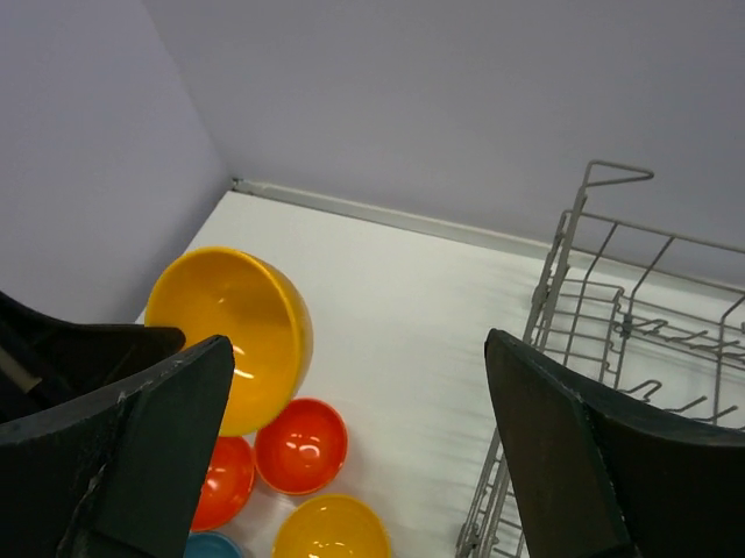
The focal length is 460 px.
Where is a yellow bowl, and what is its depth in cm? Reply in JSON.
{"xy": [213, 291], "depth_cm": 29.4}
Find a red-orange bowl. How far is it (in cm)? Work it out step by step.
Pixel: (300, 448)
Edge pixels: (267, 482), (339, 415)
Span in pixels = √((339 - 267)² + (482 - 415)²) = 98 px
True span ≈ 10.9 cm
Distance = focal length × true span / span in pixels = 460 × 10.9 / 98 = 51.2 cm
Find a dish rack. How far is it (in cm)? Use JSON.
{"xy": [655, 331], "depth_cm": 57.0}
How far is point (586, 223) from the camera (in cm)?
64.4
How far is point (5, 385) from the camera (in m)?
0.191
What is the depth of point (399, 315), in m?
0.666
